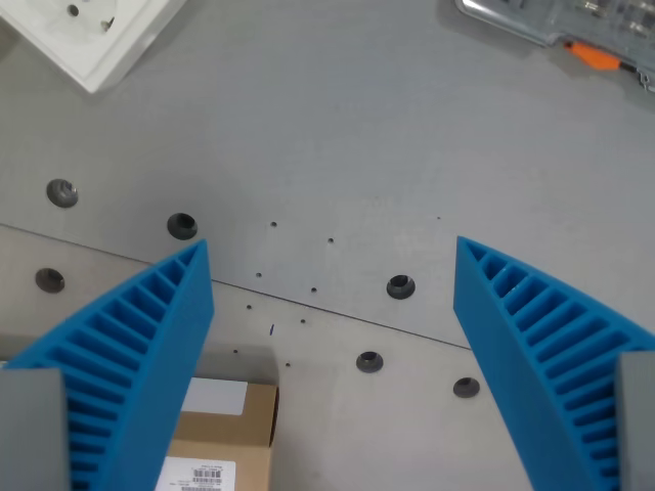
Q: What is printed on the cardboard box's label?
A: Barcodes and small text
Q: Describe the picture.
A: A gripper's two blue ribbed fingers reach over a grey surface with holes, with a cardboard box, a white socket and a clear plastic case near the edges.
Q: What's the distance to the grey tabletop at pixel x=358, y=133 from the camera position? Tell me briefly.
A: The grey tabletop at pixel x=358, y=133 has a depth from the camera of 34.9 centimetres.
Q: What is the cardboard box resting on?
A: The grey surface
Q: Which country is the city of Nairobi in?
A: Nairobi is in Kenya.
